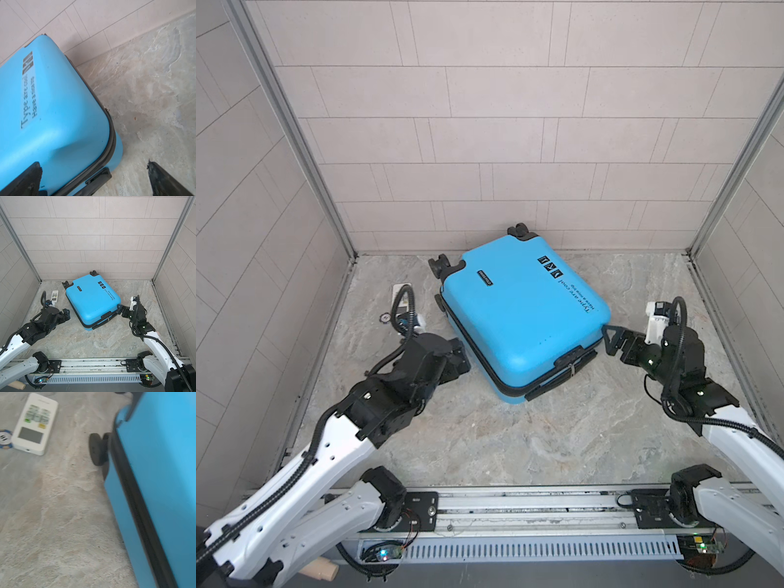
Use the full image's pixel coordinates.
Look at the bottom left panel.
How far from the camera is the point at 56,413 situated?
0.42m

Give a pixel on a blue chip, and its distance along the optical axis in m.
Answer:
[1, 438], 0.379 m

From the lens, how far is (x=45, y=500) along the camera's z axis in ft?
1.09

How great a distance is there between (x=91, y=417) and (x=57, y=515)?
24.6cm

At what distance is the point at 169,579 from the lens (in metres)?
0.16

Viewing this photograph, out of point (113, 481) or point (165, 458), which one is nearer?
point (165, 458)

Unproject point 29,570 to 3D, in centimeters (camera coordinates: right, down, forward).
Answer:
(-10.2, 11.5, 27.5)

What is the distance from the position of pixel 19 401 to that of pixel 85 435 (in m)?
0.14

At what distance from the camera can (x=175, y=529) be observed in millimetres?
155

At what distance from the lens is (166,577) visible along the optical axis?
167mm

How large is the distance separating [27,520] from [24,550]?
0.05m

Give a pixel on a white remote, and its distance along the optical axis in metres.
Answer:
(34, 424), 0.393 metres

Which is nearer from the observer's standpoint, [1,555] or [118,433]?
[118,433]

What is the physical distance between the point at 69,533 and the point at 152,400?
0.23m

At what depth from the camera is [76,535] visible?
12.25 inches

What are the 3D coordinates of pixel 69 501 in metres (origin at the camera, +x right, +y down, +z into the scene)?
(-0.050, 0.022, 0.341)

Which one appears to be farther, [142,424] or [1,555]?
[1,555]

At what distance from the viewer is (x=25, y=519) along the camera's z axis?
31.2 centimetres

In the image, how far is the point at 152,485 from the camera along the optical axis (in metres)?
0.18
